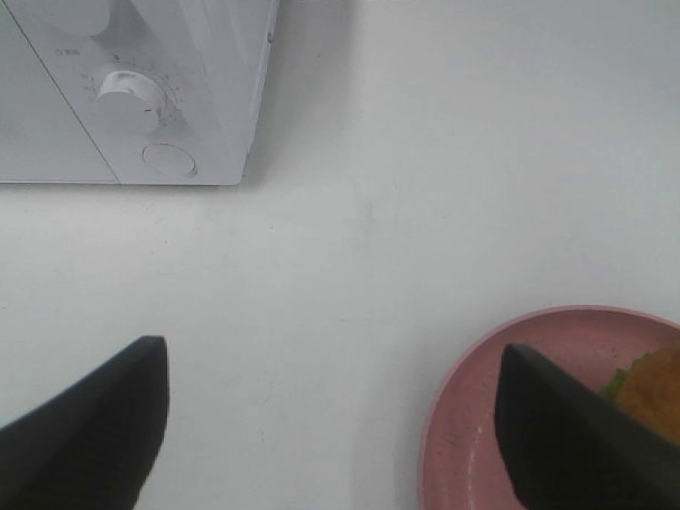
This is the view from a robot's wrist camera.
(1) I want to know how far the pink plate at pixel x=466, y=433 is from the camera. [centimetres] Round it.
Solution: 33
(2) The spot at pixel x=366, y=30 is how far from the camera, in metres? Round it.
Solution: 0.52
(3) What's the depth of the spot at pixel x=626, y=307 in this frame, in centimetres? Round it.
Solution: 37
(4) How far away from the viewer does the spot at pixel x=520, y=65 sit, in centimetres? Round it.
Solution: 48
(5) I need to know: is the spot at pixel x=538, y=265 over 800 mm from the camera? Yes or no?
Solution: no
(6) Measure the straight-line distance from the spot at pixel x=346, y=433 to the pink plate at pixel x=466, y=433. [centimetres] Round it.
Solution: 7
